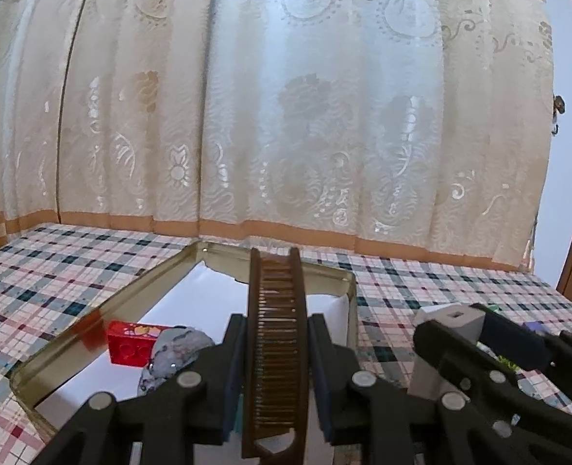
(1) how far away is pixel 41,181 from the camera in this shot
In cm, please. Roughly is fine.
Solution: The depth is 45 centimeters.
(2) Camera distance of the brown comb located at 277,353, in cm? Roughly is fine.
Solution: Approximately 10 centimeters.
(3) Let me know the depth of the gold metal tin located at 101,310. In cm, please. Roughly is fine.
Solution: It's about 20 centimeters away.
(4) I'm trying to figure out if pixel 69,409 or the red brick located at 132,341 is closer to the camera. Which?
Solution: Pixel 69,409 is closer.
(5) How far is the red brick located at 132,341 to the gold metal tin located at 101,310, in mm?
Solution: Somewhere around 38 millimeters.
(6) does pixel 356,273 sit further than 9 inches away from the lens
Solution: yep
